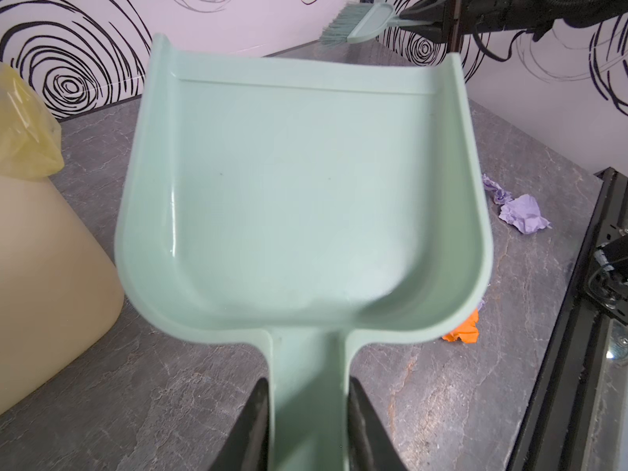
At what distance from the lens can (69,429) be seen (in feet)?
0.731

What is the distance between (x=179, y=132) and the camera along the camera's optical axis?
0.408 ft

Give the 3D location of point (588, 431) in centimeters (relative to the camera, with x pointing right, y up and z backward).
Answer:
(30.9, -20.6, -29.8)

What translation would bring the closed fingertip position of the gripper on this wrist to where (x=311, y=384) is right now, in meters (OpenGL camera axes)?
(0.002, 0.011, 0.015)

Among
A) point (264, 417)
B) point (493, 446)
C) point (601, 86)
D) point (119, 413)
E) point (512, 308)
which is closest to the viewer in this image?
point (264, 417)

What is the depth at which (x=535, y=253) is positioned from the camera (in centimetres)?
43.3

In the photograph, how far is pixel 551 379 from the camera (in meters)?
0.325

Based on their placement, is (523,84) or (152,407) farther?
(523,84)

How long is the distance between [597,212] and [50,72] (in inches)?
38.43

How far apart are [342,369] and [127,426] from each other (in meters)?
0.264

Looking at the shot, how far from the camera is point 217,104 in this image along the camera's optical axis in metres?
0.128

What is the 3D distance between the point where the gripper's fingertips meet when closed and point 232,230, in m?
0.071

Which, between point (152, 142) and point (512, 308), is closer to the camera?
point (152, 142)

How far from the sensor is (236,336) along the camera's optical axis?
81 millimetres

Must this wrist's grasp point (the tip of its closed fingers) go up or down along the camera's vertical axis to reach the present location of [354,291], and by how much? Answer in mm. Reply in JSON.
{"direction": "up", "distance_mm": 28}

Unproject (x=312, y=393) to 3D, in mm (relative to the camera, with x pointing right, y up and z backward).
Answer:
(-1, -44, -77)

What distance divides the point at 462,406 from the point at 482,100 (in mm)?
717

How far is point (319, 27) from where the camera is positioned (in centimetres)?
71.7

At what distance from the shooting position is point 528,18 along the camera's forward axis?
14.78 inches

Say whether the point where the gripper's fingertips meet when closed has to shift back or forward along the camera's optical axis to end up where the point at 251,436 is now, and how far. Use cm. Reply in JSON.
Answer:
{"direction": "back", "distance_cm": 3.2}

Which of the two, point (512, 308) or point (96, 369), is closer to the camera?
point (96, 369)

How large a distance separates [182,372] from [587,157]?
0.893 m

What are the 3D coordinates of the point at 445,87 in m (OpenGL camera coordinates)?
(0.065, 0.068, -0.133)

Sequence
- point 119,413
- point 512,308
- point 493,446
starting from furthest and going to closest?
point 512,308
point 493,446
point 119,413

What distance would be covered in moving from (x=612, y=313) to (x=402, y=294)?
18.59 inches

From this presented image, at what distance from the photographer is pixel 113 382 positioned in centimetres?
24.5

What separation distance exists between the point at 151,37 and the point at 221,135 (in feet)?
1.661
